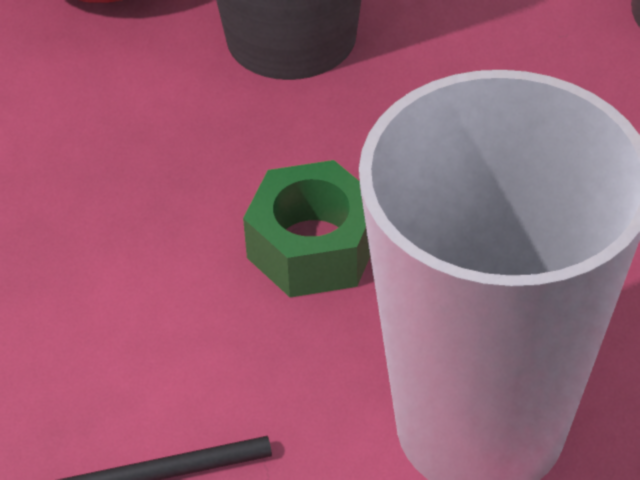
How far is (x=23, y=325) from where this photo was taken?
0.488m

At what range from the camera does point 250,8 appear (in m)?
0.532

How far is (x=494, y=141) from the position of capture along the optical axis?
1.350ft

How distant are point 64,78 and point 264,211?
0.382 feet

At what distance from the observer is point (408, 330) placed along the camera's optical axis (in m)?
0.388

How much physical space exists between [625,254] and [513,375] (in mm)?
45

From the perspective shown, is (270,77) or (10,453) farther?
(270,77)

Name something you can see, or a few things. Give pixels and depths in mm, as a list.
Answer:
- cup [498,212]: 429 mm

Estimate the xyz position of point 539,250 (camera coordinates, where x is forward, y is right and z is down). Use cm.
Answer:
(43.3, 6.2, 0.3)

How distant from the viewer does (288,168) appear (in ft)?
1.648

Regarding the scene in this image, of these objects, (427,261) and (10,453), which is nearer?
(427,261)

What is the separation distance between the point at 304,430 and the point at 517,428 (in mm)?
77

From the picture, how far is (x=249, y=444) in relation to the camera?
0.450 meters

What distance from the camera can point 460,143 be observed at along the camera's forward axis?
0.410m

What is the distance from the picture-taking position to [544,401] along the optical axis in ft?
1.318

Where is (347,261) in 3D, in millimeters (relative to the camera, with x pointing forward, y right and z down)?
(484, 9, 7)

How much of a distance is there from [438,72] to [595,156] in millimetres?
169

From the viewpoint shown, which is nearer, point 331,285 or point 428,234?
point 428,234
